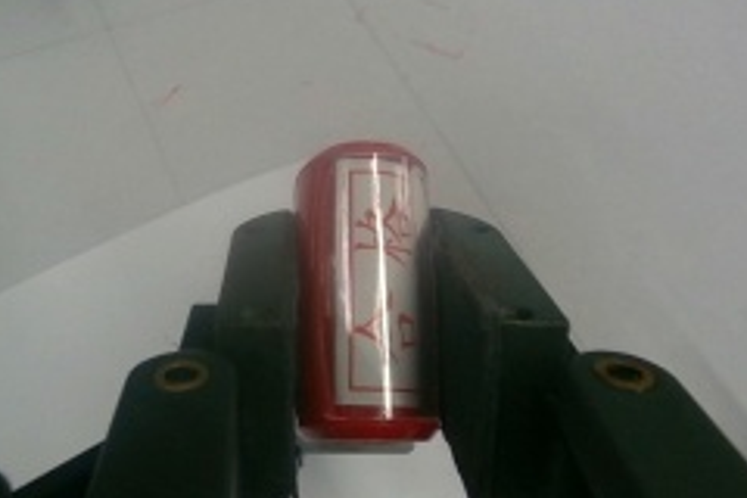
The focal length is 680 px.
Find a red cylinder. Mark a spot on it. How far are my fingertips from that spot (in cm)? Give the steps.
Where the fingertips would meet: at (354, 269), depth ~ 11.2 cm
Red cylinder: at (362, 210), depth ~ 9.4 cm
Ahead = object depth - fingertip depth = 9.4 - 11.2 = -1.8 cm
Right of the fingertips ~ 0.0 cm
Down from the fingertips ~ -0.9 cm
Total distance = sqrt(ahead**2 + right**2 + down**2) = sqrt((-1.8)**2 + 0.0**2 + (-0.9)**2) = 2.0 cm
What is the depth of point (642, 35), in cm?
26.4
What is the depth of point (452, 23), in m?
0.26
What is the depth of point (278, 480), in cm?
7.6
